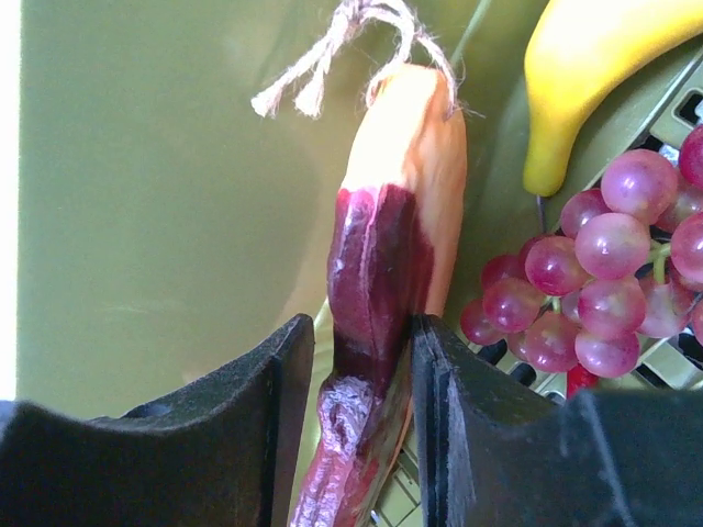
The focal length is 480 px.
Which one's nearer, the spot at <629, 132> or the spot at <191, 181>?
spot at <191, 181>
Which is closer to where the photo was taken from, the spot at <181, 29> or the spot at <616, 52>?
spot at <181, 29>
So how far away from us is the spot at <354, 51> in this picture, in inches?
4.9
